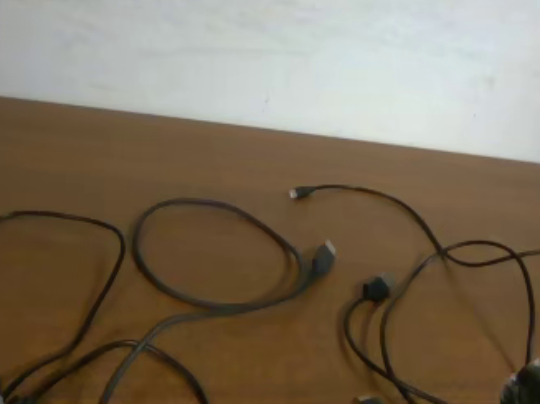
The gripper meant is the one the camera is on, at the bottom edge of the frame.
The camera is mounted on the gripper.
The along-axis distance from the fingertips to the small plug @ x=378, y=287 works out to 264 millimetres.
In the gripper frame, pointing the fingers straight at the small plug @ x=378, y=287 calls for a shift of 87 millimetres to the right and 165 millimetres down.
